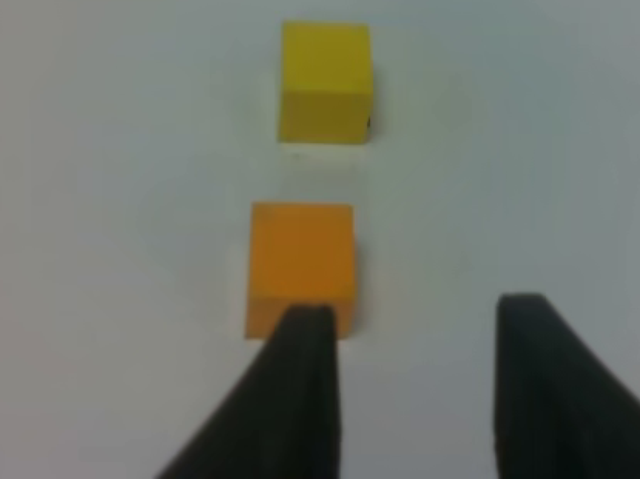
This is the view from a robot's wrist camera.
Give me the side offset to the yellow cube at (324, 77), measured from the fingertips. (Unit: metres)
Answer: From here, 0.016 metres left.
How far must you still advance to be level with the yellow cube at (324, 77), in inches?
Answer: Approximately 11.0 inches.
